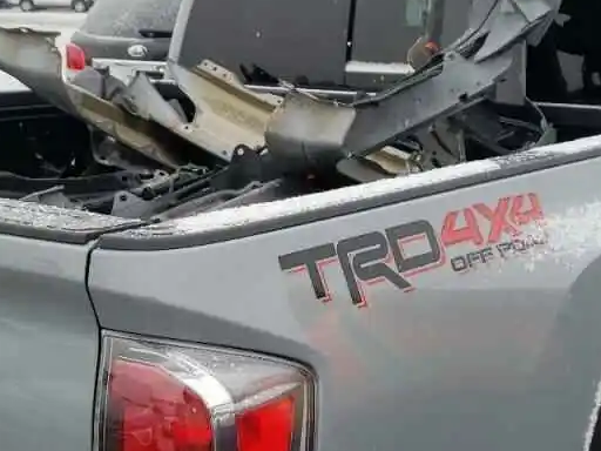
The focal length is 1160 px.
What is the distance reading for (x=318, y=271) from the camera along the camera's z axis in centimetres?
155

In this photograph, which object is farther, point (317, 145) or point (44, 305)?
point (317, 145)

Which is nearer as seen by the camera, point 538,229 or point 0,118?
point 538,229

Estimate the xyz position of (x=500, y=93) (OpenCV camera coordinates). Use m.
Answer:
(0.53, -0.35, 3.13)

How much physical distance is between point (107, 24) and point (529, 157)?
8.03 metres

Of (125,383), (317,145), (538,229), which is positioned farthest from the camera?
(317,145)

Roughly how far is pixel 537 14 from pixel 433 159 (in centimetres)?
41

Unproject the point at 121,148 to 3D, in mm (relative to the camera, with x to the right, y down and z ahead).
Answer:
(-519, -220, 3392)

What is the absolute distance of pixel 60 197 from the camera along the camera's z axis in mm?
2770

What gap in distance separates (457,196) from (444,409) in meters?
0.34

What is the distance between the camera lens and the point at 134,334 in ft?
4.76

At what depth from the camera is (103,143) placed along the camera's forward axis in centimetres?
351

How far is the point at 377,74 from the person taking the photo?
3407 mm

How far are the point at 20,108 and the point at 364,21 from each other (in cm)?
114

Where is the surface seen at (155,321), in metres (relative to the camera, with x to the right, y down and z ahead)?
(-0.18, 0.12, 1.44)

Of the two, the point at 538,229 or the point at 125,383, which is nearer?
the point at 125,383

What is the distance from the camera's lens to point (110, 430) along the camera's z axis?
56.7 inches

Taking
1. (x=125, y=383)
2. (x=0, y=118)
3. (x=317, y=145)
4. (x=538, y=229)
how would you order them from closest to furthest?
(x=125, y=383)
(x=538, y=229)
(x=317, y=145)
(x=0, y=118)

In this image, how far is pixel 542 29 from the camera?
2.78 meters

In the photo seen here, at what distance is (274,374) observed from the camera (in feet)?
4.82

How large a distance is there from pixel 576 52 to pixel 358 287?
178 centimetres

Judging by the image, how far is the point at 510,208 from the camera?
6.25ft

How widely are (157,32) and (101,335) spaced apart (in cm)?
805
